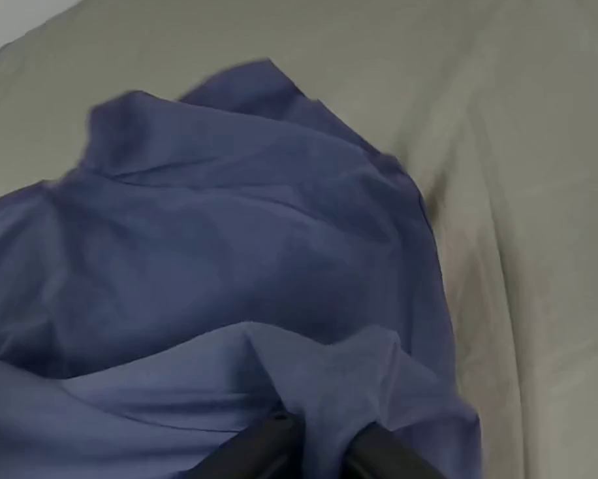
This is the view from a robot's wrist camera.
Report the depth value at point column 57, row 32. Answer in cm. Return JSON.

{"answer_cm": 56.8}

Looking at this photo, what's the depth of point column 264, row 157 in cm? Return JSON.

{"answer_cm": 21.7}

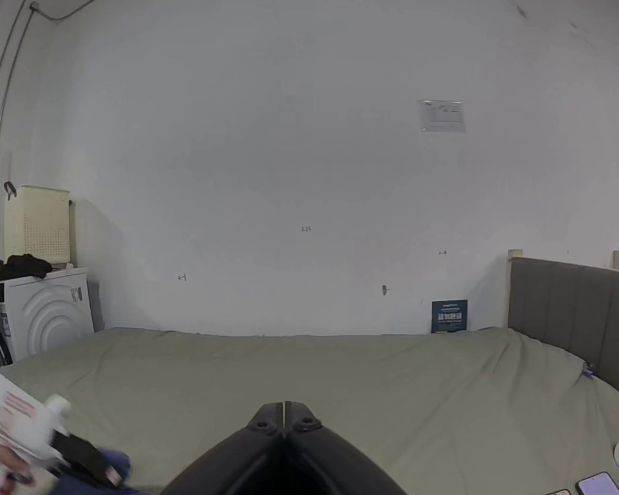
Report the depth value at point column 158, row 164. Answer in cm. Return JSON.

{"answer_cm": 143.6}

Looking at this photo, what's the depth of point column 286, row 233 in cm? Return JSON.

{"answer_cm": 135.8}

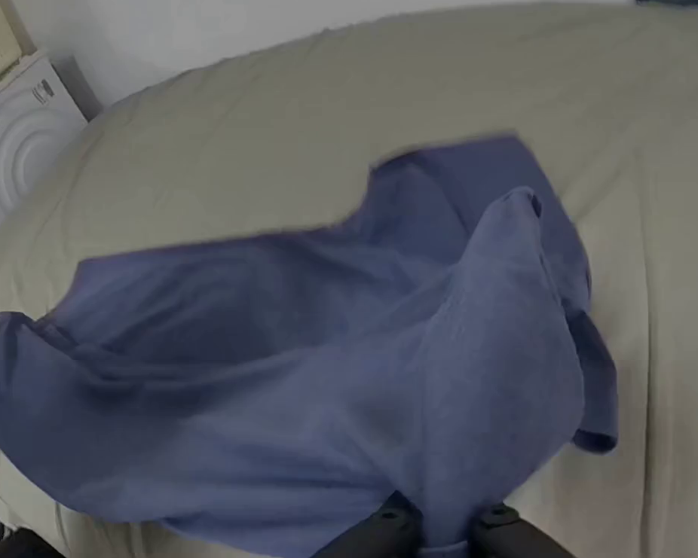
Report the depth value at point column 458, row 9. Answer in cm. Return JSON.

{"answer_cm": 84.6}

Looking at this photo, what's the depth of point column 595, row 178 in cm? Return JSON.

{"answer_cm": 34.1}

